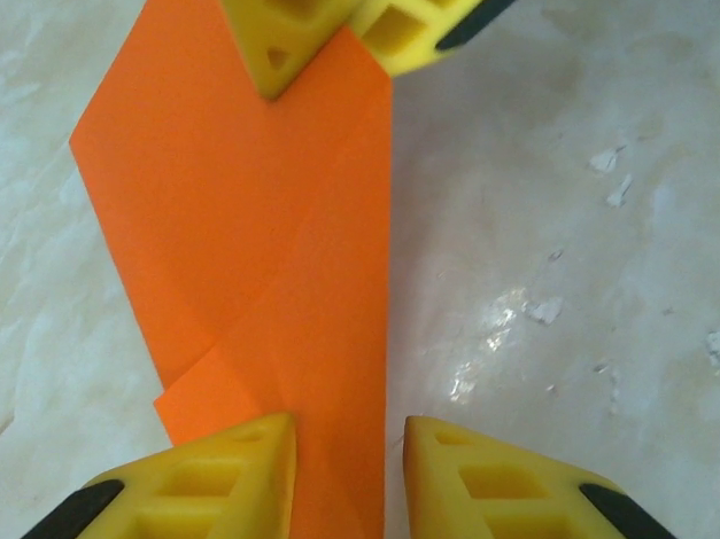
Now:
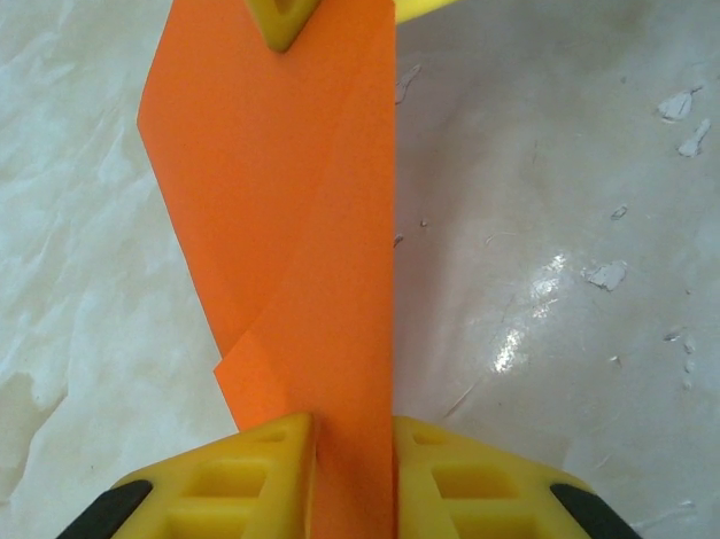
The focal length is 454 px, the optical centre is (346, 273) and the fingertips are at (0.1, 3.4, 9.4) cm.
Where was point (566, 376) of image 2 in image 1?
[508, 404]
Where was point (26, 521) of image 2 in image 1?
out of view
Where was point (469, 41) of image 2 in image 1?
[426, 91]
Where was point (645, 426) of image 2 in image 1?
[578, 450]
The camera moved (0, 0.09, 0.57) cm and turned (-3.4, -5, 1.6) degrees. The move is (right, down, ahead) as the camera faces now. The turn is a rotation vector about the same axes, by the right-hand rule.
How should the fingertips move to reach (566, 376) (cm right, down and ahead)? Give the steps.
Match in image 1: (508, 404)
Lens distortion: small, but there's too little parallax to triangulate reliably
Depth ≈ 10.0 cm
Right of the camera = (x - centre x) × depth / focal length = (566 - 346) × 10.0 / 454 = 4.8 cm
Down from the camera = (y - centre y) × depth / focal length = (376 - 273) × 10.0 / 454 = 2.3 cm
From the fingertips = (right, down, depth) - fingertips = (4.8, 2.3, 10.0) - (0.1, 3.4, 9.4) = (4.7, -1.1, 0.6) cm
Would closing now pinch that exact spot? maybe
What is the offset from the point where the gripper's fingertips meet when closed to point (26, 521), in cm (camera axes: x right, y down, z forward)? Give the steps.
Match in image 1: out of view, so can't triangulate
Depth ≈ 12.9 cm
Right of the camera ≈ -9.2 cm
Down from the camera ≈ 7.2 cm
From the fingertips = (right, down, depth) - fingertips = (-9.2, 7.2, 12.9) - (0.1, 3.4, 9.4) = (-9.3, 3.8, 3.5) cm
Would closing now pinch that exact spot? no
